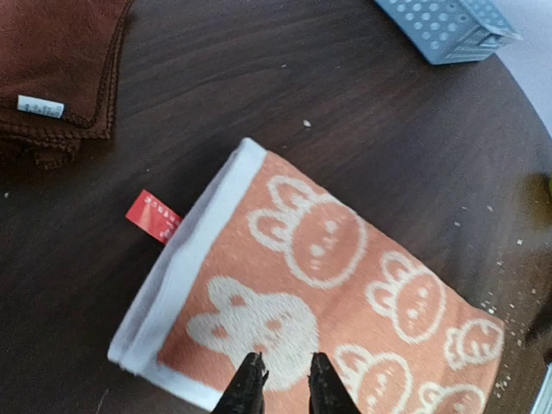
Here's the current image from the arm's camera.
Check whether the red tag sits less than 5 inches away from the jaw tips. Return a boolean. true
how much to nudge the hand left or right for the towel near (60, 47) 5.0 inches left
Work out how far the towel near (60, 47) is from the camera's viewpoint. 4.3 inches
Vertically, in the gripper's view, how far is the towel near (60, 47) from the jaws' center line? 5.0 inches up
